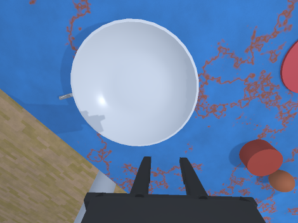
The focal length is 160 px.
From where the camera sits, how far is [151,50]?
225 mm

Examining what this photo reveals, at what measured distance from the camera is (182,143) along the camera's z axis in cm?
28.8

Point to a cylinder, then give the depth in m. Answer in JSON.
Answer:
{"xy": [260, 158], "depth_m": 0.255}

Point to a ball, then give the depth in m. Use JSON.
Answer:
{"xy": [281, 181], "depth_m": 0.268}

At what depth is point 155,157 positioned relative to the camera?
11.95 inches

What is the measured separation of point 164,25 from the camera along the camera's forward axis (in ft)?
0.73

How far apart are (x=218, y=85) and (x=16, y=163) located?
1.89m

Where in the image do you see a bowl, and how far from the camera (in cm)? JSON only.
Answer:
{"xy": [134, 82], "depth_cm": 24.9}

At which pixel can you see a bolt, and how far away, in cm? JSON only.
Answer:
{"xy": [66, 96], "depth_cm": 26.0}

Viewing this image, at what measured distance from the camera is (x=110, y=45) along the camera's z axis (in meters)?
0.22

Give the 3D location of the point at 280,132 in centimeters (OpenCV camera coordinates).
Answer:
(23.3, 3.8, 26.9)

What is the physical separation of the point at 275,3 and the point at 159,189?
0.36 meters

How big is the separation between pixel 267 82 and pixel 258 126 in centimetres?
7.6

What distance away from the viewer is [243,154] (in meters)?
0.28

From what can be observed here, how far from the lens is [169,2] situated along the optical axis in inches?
8.36

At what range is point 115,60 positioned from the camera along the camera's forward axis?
0.24m

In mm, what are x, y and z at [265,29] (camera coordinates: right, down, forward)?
(160, -110, 215)
